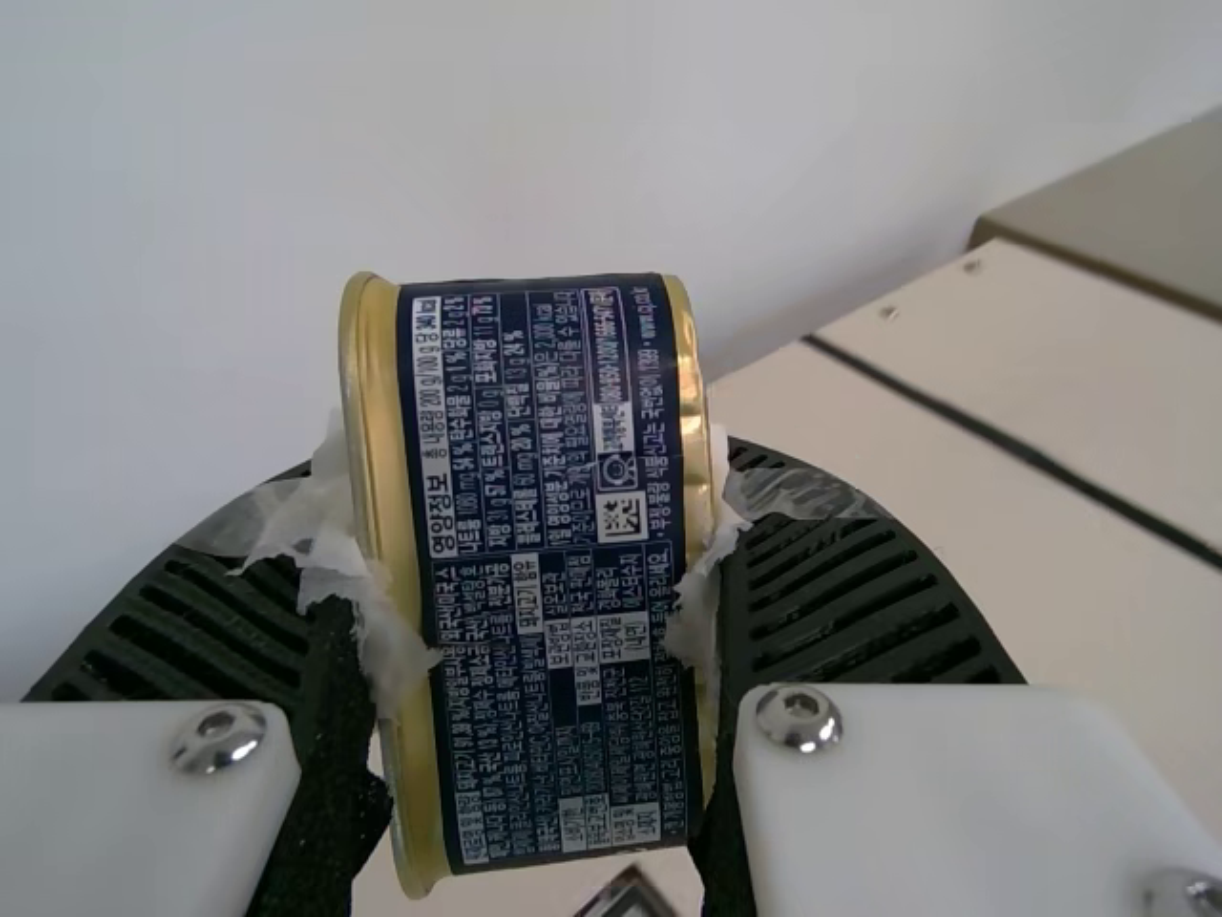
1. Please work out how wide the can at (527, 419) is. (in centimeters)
About 4.1cm across.
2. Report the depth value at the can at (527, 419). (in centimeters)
The camera is 9.8cm from the can at (527, 419).
